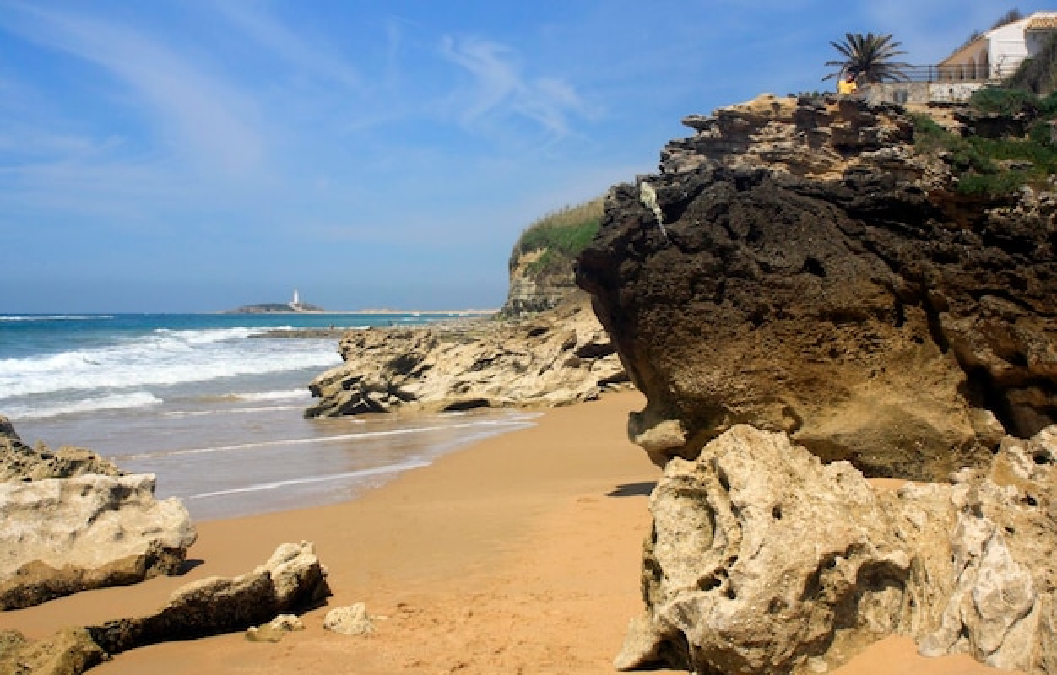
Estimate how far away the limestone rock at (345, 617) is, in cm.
556.6
